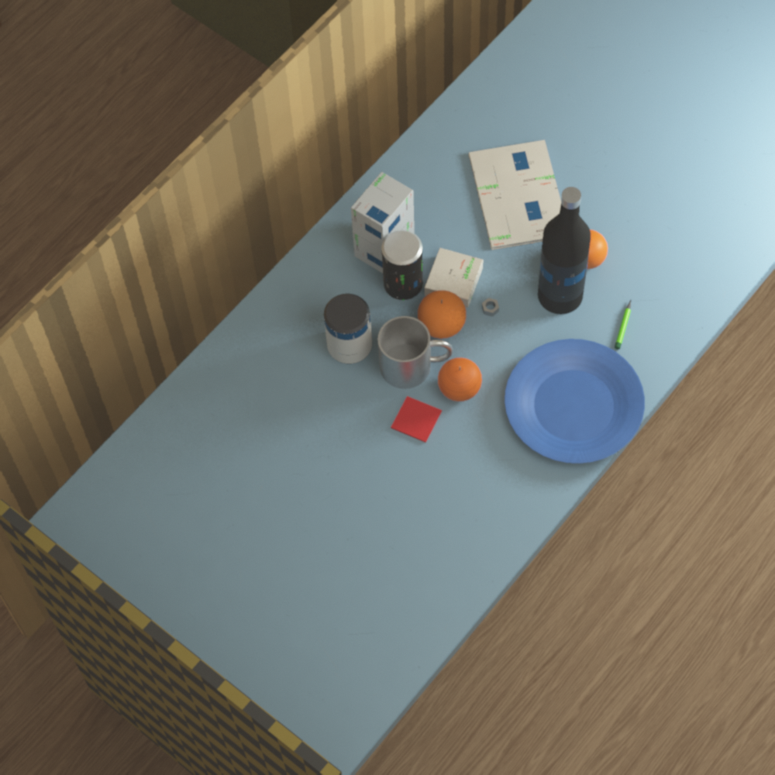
Query: I'd like the distance from the camera to the box at <380, 217>. Report lengths in metres.
Result: 2.98
Query: what is distance of the bottle at <564, 256> to the camera
Report lengths in metres.
Result: 2.90
Query: How far back from the lens is the book at <515, 192> in metres?
Result: 3.16
Query: Is the tile at <416, 419> nearer than 5.1 m to the camera or not?
Result: Yes.
Query: At what distance from the camera does the point at <351, 307> appear in metres?
Result: 2.95
Query: Measure how far the book at <515, 192> and the point at <579, 445> are from each other. Report lengths in metres.
Result: 0.49
Query: What depth would a depth sensor at the camera report for the point at <347, 649> in metres?
Result: 2.80
